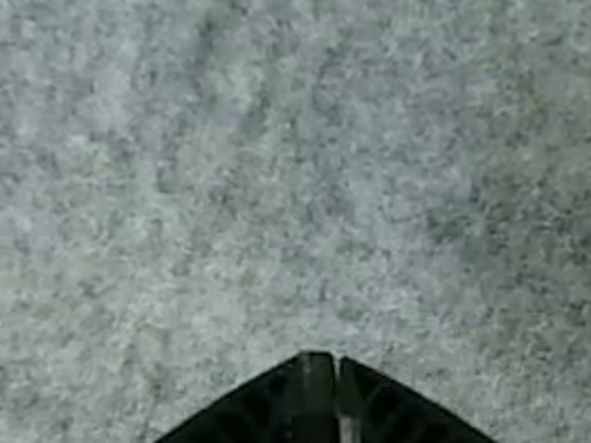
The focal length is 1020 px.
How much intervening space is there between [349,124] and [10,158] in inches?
2.04

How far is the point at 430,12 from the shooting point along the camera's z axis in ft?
0.479

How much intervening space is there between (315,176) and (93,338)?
4.5cm

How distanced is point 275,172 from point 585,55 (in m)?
0.049

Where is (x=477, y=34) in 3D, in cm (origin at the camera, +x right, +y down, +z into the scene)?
(2.6, -2.7, 14.6)

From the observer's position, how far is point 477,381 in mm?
163

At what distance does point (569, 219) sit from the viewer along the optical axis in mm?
154

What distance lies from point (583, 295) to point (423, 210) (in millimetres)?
29

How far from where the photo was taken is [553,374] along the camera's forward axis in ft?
0.531

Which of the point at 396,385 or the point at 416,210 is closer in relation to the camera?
the point at 396,385

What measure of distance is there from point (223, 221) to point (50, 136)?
0.094 ft

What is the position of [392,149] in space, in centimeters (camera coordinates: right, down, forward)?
(1.5, -1.1, 15.3)

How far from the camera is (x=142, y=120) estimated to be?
0.508 feet

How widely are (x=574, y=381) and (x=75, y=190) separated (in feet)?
0.276

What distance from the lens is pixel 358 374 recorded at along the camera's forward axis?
12.8cm

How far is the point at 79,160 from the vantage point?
0.158 m

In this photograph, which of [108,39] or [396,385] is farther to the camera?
[108,39]

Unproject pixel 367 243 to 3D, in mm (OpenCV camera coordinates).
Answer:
(11, 3, 158)

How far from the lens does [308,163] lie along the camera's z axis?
0.155m

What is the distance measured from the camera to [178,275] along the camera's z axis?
162mm
